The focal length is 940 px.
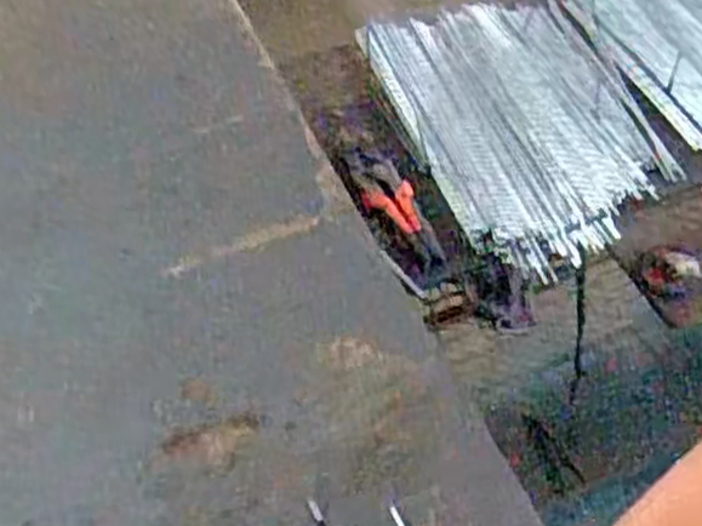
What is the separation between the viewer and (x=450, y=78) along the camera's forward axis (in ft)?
3.35

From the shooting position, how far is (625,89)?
3.187 feet

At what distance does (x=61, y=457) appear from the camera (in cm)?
62.9

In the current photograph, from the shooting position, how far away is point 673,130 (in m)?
0.93

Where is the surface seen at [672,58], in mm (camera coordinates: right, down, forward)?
(351, -225, 982)

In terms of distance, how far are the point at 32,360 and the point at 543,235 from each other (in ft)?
1.44

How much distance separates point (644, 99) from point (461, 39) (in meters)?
0.23

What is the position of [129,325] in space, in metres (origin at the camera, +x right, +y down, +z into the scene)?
(-0.143, 0.041, 0.677)

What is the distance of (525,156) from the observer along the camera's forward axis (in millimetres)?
923

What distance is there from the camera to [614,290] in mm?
1235

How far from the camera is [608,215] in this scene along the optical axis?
868 mm

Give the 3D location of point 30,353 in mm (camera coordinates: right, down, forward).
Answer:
(-199, 57, 662)

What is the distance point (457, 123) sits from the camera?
96.3cm

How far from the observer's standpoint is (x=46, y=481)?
24.34 inches
